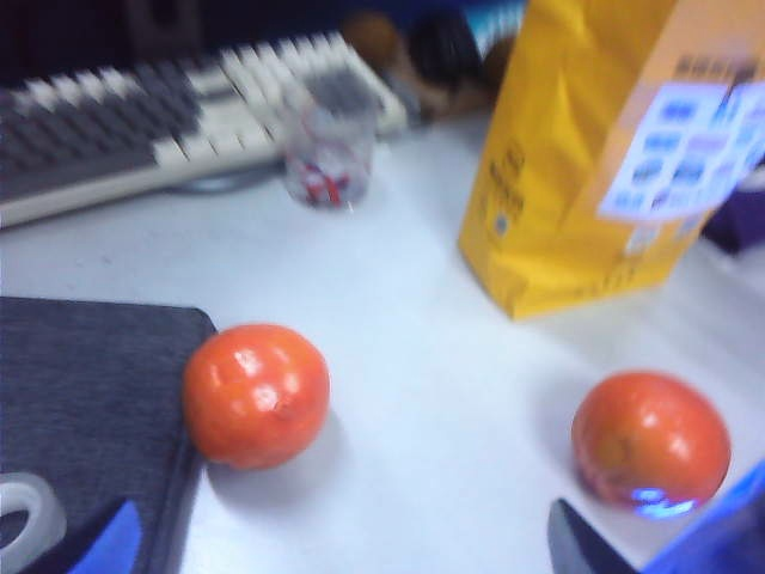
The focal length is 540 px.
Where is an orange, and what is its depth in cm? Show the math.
Location: (652, 441)
Opposite edges: (628, 509), (674, 377)
Size in the image = sqrt((674 - 628)^2 + (509 - 377)^2) = 140 px
Real size ≈ 7.3 cm
Distance from the camera = focal length * real size / size in the image = 540 * 7.3 / 140 = 28.2 cm
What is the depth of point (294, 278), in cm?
41.6
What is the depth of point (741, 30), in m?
0.245
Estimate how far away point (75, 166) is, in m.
0.421
